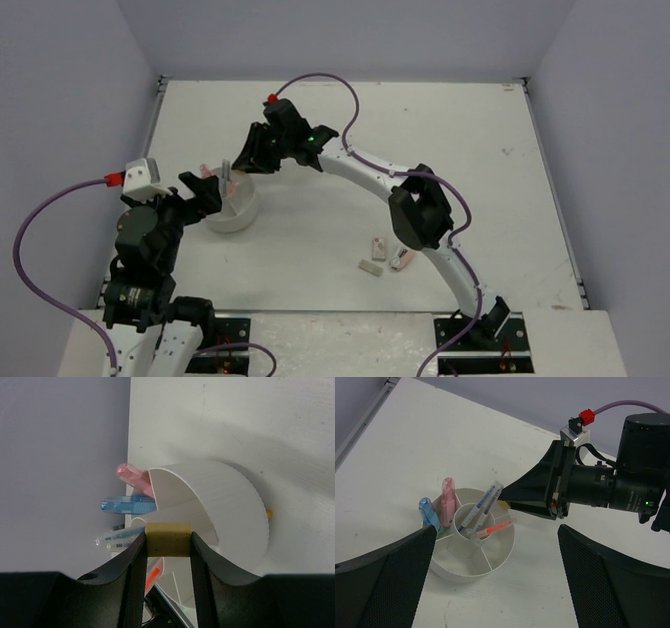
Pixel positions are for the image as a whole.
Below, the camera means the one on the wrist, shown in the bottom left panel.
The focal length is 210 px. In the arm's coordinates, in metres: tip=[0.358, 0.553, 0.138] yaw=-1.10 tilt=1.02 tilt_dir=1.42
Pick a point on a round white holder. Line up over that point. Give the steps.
Round white holder: at (236, 513)
Going straight down, the gripper lands at: (261, 498)
Offset right in the image ≈ 0.016 m, after correcting for the viewing angle (in raw pixels, the point is left of the landing spot)
Offset up in the image ≈ 0.005 m, after correcting for the viewing angle (in raw pixels, the point is below the landing spot)
Image right, in the arm's axes = (cos(yaw), sin(yaw)) = (cos(-1.10), sin(-1.10)) = (0.454, -0.891)
Image up, in the arm's axes = (-sin(yaw), cos(yaw)) = (0.891, 0.454)
Move = offset right × image right + offset up × image up = 0.016 × (0.454, -0.891) + 0.005 × (0.891, 0.454) = (0.012, -0.012) m
Target = tip + move = (0.358, 0.553) + (0.012, -0.012) = (0.370, 0.541) m
Distance to move = √(0.012² + (-0.012)²) = 0.017 m
Already lined up (within 0.02 m)? 0.017 < 0.02, so yes
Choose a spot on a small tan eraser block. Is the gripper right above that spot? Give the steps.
Small tan eraser block: at (167, 541)
Going straight down, the gripper lands at: (261, 498)
Offset right in the image ≈ 0.010 m, after correcting for the viewing angle (in raw pixels, the point is left of the landing spot)
Offset up in the image ≈ 0.000 m
Image right, in the arm's axes = (cos(yaw), sin(yaw)) = (cos(-1.10), sin(-1.10)) = (0.454, -0.891)
Image up, in the arm's axes = (-sin(yaw), cos(yaw)) = (0.891, 0.454)
Move = offset right × image right + offset up × image up = 0.010 × (0.454, -0.891) + 0.000 × (0.891, 0.454) = (0.005, -0.009) m
Target = tip + move = (0.358, 0.553) + (0.005, -0.009) = (0.363, 0.544) m
Distance to move = √(0.005² + (-0.009)²) = 0.010 m
Lined up (within 0.02 m)? 0.010 < 0.02, so yes
